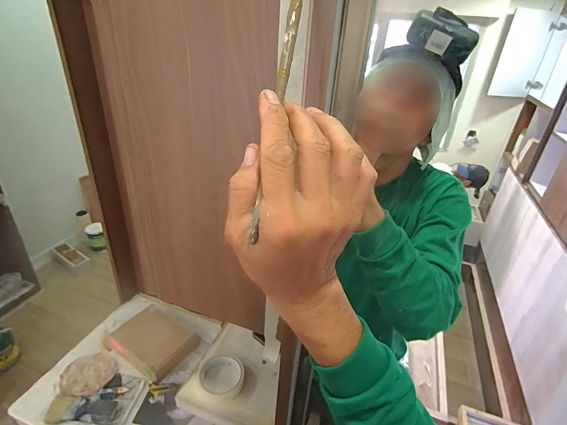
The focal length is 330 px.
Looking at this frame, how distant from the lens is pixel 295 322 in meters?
0.251

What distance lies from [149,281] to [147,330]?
3.104 ft

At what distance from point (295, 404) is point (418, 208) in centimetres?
41.4

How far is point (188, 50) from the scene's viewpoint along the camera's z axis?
0.313 meters

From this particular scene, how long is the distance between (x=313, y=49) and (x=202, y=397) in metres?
0.628

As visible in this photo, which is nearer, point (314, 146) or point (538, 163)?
point (314, 146)

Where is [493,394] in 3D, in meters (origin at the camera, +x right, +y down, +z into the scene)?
(1.285, 1.118, 2.025)

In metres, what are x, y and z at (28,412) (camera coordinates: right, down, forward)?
(-0.837, 0.656, 1.084)

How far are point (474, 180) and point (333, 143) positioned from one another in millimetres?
2681

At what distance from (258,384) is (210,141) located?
0.517 meters

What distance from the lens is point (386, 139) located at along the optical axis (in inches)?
22.77

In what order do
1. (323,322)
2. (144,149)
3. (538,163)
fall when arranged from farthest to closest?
(538,163) → (144,149) → (323,322)

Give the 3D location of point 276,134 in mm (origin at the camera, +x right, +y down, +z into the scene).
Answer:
(-4, -48, 205)

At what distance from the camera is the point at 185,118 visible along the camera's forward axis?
34.9cm

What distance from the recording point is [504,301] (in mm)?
2203

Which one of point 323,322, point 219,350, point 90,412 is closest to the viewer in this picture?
point 323,322

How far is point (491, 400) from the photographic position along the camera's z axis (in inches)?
80.03

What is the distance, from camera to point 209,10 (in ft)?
0.949

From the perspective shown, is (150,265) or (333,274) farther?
(150,265)

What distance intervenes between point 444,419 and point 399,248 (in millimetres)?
1624

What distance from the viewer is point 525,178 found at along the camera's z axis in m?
2.381

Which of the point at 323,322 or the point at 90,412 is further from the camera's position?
the point at 90,412

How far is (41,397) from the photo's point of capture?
1.118m
